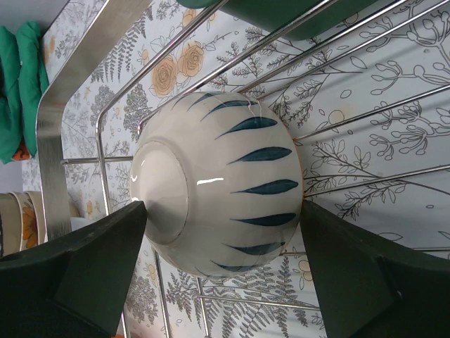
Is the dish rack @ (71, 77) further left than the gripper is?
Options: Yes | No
Yes
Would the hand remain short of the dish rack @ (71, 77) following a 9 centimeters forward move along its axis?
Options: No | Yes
No
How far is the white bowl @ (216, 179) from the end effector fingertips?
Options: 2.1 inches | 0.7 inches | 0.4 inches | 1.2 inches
1.2 inches
